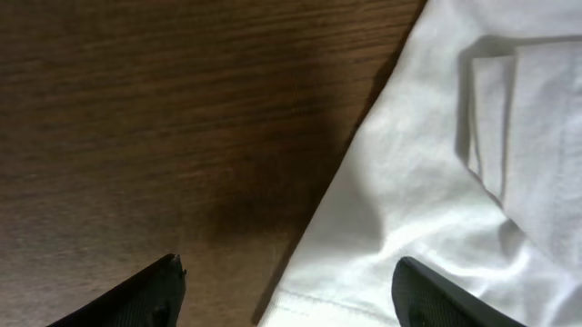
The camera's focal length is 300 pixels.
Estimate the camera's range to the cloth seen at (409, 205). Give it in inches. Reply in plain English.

The cloth seen at (409, 205) has a depth from the camera of 4.2 inches.

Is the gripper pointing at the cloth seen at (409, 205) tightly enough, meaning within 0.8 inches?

Nope.

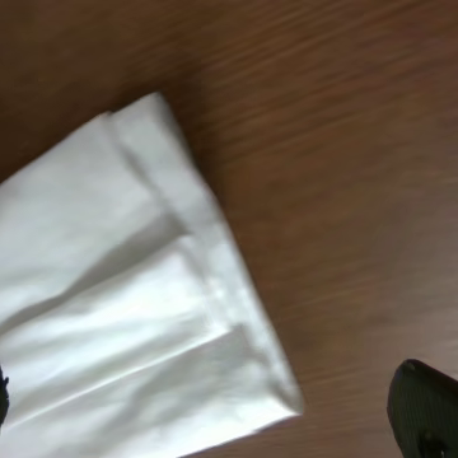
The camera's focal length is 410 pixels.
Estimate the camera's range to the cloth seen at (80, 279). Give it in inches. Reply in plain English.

The cloth has a depth from the camera of 7.8 inches.

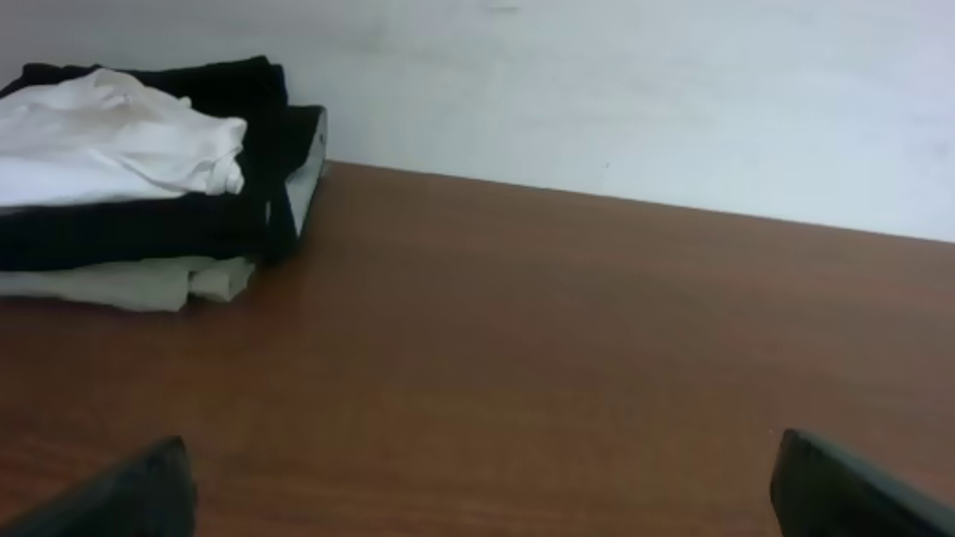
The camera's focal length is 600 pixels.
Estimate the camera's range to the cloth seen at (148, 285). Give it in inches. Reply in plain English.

The cloth seen at (148, 285) has a depth from the camera of 14.7 inches.

